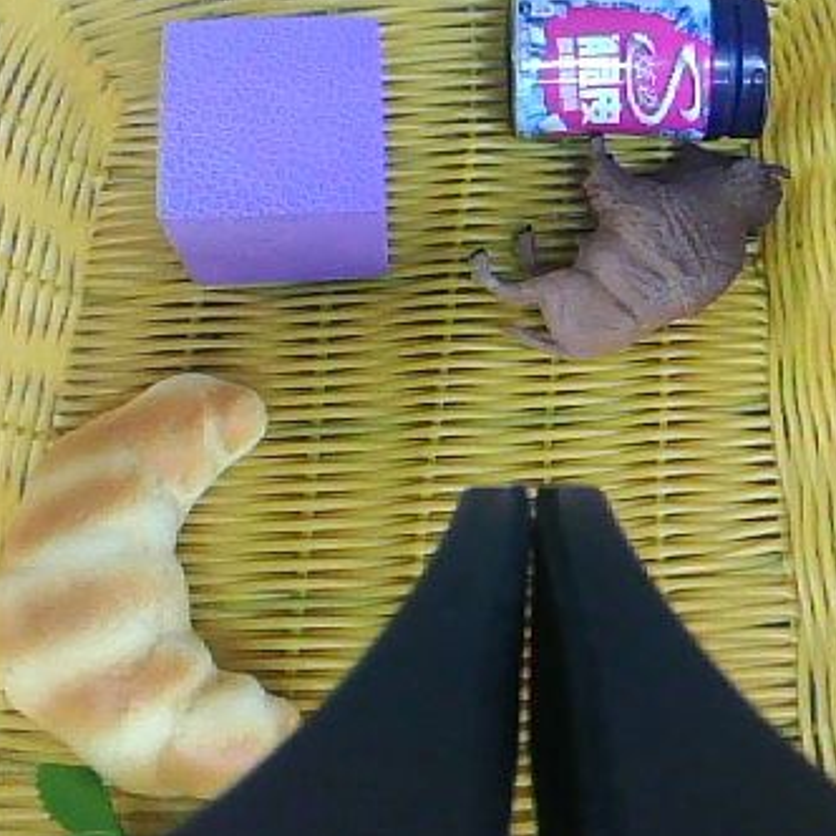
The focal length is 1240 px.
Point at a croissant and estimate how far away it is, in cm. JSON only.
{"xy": [104, 663], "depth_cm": 30.7}
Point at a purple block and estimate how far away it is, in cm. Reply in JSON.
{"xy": [273, 127], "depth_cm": 34.2}
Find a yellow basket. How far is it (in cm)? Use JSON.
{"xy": [794, 449], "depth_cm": 36.2}
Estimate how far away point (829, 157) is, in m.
0.375
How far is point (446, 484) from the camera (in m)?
0.364
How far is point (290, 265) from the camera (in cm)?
36.8
